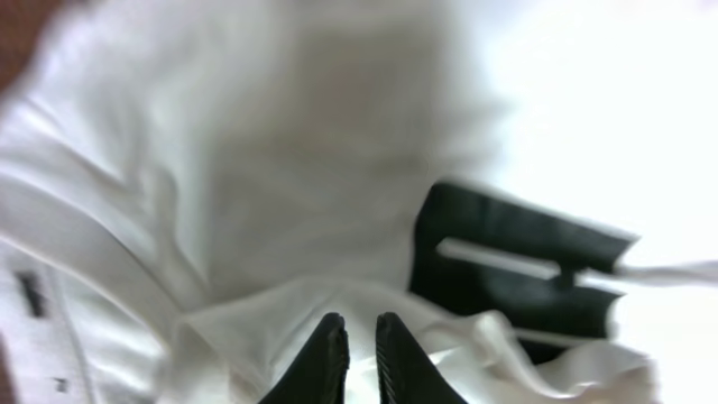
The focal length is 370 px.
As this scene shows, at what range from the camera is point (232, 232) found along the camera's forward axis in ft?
0.370

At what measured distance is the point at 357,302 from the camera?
0.371 feet

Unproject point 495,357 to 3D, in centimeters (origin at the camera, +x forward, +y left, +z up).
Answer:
(12.0, -4.4, -5.1)

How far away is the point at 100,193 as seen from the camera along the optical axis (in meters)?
0.097

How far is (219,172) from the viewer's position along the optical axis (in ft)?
0.368

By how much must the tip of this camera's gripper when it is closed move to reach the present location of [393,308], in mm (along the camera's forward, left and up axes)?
(20, -11, 0)

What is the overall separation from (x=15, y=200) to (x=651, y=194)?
0.208 m

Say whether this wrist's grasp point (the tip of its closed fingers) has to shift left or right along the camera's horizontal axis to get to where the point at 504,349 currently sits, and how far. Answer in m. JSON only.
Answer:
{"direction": "right", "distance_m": 0.048}

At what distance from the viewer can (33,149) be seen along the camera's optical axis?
9.3 centimetres

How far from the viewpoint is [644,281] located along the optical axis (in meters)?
0.142

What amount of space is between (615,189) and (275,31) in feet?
0.441

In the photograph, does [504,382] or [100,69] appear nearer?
[100,69]

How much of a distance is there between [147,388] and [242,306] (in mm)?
43

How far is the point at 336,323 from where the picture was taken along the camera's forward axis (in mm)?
87

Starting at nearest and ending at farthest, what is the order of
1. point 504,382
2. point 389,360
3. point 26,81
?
point 389,360 → point 26,81 → point 504,382

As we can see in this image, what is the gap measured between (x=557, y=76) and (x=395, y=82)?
0.203 feet

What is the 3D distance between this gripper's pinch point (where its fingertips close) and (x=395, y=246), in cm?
3.7

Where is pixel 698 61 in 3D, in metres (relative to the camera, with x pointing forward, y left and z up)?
(0.144, -0.134, 0.056)

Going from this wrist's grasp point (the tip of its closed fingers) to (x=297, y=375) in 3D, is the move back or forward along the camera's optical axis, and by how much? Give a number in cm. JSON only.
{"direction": "back", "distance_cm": 3.3}

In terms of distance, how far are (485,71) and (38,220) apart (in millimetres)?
139

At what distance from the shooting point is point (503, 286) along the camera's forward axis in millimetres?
131

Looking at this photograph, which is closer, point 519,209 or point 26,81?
point 26,81

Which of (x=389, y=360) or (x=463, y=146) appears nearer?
(x=389, y=360)

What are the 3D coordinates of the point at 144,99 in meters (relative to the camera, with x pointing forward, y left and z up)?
(0.102, 0.061, 0.029)

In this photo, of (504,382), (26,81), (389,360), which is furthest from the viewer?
(504,382)

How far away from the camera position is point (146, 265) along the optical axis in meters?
0.101
